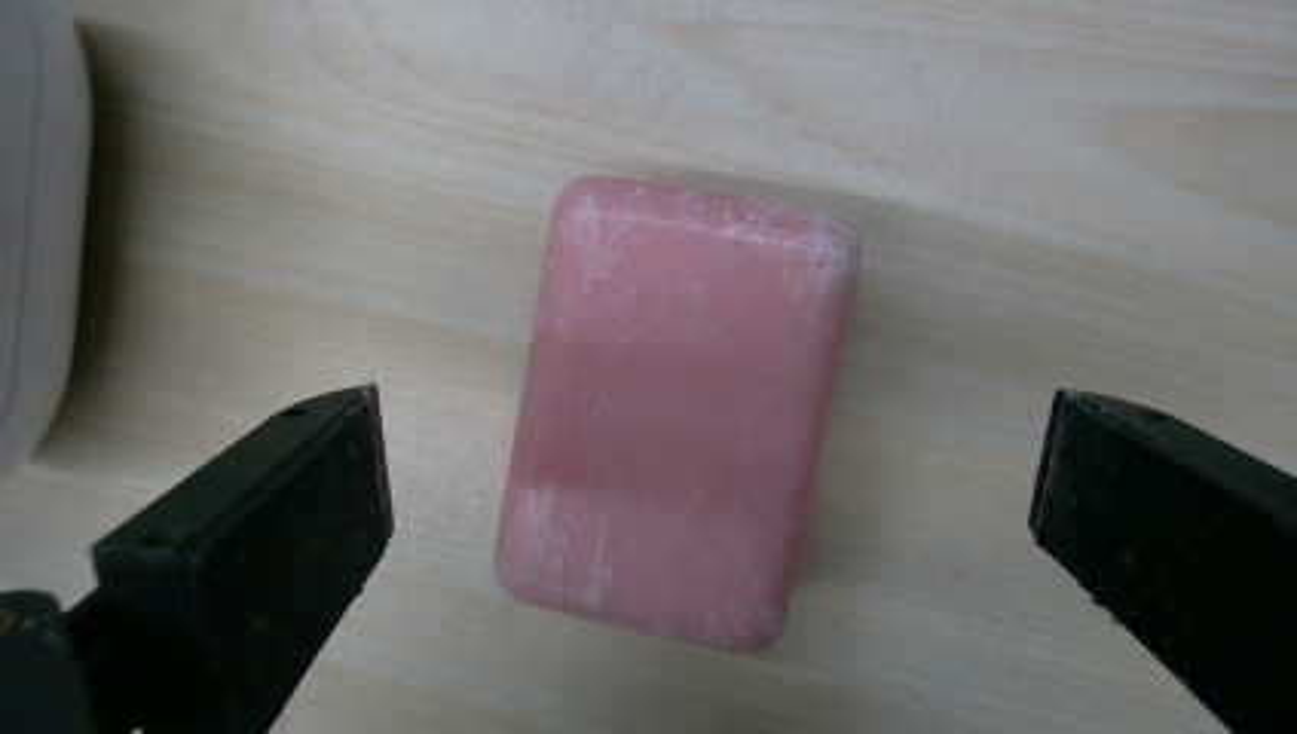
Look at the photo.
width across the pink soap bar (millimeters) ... 50
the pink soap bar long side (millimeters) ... 74
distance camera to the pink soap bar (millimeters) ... 108
